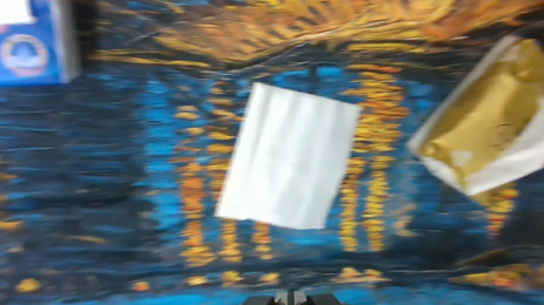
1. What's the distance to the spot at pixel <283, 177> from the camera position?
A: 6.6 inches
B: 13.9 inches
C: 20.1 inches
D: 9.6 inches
C: 20.1 inches
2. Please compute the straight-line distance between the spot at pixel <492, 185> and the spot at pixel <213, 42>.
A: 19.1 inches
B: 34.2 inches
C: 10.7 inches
C: 10.7 inches
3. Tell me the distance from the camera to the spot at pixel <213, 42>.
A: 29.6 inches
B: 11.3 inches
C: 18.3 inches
C: 18.3 inches
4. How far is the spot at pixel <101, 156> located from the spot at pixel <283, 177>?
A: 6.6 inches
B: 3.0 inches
A: 6.6 inches
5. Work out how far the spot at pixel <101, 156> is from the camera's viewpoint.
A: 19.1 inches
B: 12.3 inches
A: 19.1 inches
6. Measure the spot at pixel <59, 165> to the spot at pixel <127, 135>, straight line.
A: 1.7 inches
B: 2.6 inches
B: 2.6 inches
